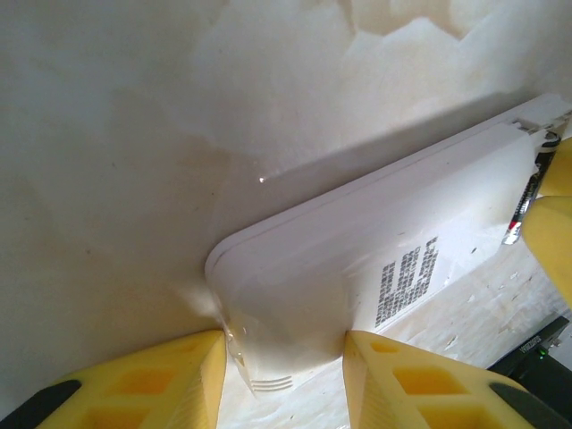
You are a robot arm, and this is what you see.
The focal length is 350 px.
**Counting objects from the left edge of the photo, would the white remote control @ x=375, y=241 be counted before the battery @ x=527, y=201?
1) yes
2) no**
1) yes

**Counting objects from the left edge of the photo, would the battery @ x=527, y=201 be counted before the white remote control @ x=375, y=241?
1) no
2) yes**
1) no

